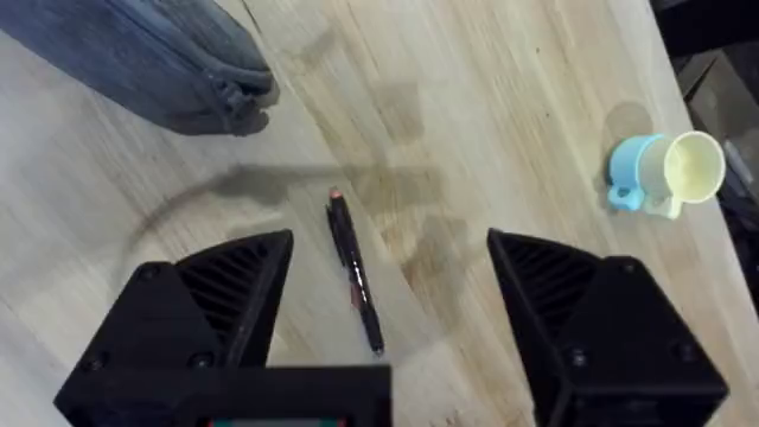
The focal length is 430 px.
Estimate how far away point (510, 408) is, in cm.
39.8
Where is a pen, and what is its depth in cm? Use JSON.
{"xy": [338, 215], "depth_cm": 32.2}
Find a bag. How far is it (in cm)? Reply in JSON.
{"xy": [164, 53], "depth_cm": 20.8}
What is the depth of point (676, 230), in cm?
42.8
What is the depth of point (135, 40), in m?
0.206
